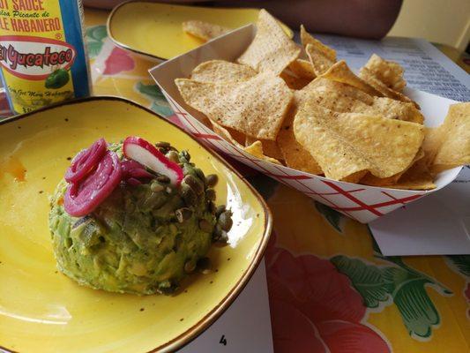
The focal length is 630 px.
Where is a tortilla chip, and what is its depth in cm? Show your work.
Position in the image: (356, 141)
Endpoints: (294, 131), (417, 151)
Size in the image = sqrt((417 - 294)^2 + (151 - 131)^2) = 125 px
True size ≈ 7.2 cm
Distance = focal length * true size / size in the image = 630 * 7.2 / 125 = 36.3 cm
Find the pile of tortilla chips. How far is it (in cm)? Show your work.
Position in the image: (326, 113)
Endpoints: (178, 78), (469, 158)
Size in the image = sqrt((469 - 178)^2 + (158 - 78)^2) = 302 px
True size ≈ 18.8 cm
Distance = focal length * true size / size in the image = 630 * 18.8 / 302 = 39.2 cm
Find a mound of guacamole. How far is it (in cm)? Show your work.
Position in the image: (139, 233)
Endpoints: (56, 258), (224, 208)
Size in the image = sqrt((224 - 56)^2 + (258 - 208)^2) = 175 px
True size ≈ 8.4 cm
Distance = focal length * true size / size in the image = 630 * 8.4 / 175 = 30.2 cm
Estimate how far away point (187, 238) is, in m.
0.310
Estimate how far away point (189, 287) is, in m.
0.311
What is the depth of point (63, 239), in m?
0.308
